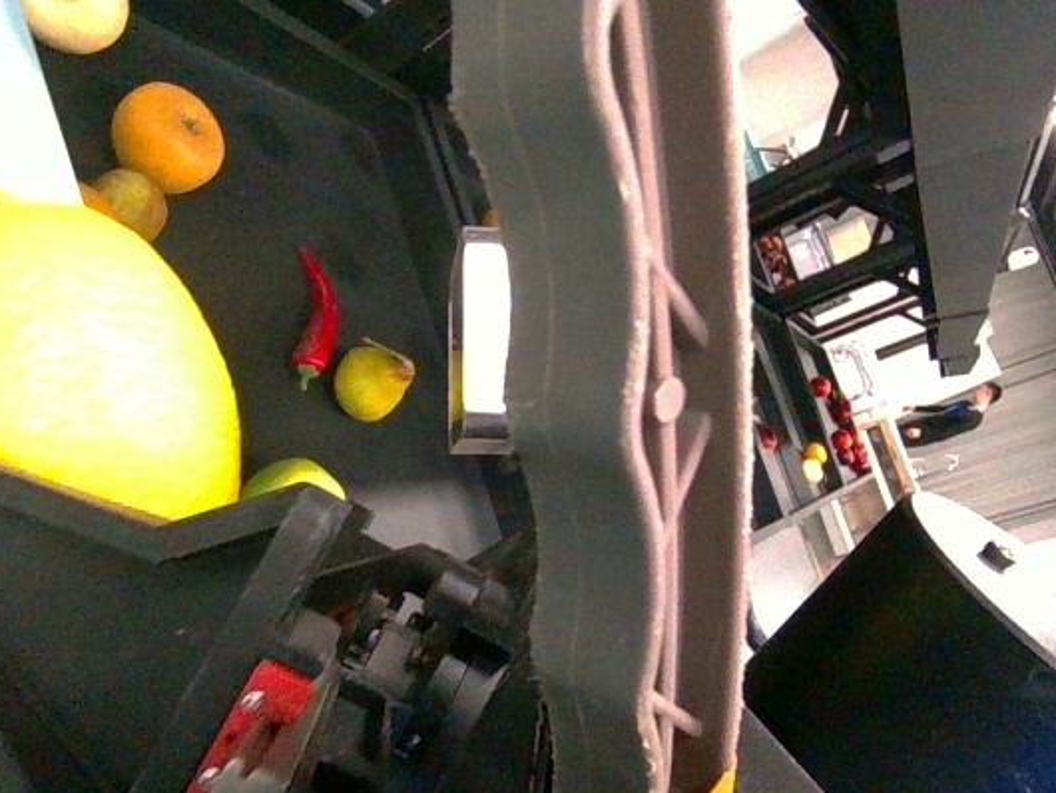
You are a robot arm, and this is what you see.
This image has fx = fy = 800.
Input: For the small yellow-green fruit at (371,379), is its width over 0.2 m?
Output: no
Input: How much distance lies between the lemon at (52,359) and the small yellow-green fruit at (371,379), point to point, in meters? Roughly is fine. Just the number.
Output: 0.62
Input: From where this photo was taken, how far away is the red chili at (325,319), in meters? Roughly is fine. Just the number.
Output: 0.75
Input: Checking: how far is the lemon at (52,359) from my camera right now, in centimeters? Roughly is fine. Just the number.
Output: 12
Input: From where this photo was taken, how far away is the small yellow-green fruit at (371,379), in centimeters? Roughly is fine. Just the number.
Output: 73
